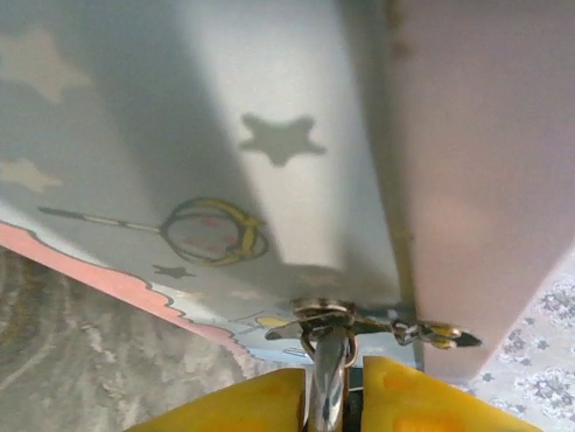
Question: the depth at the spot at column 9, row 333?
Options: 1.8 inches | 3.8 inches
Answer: 3.8 inches

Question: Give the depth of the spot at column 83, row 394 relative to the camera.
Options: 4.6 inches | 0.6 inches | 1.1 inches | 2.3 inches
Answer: 4.6 inches

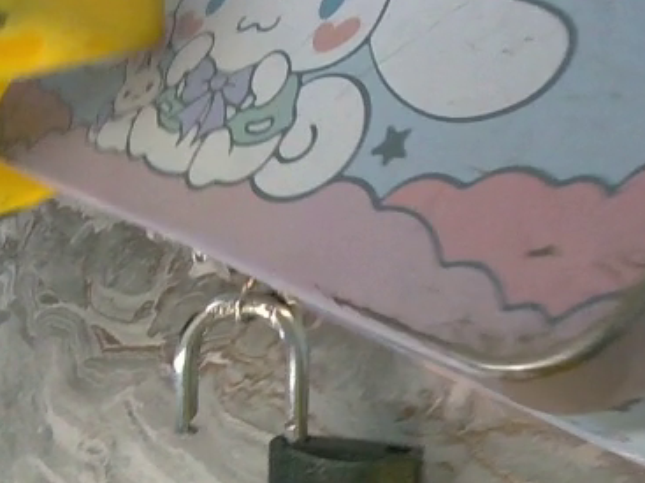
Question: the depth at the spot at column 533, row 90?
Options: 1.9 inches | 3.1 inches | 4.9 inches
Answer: 3.1 inches

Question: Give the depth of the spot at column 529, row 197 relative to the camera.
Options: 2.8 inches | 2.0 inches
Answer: 2.8 inches

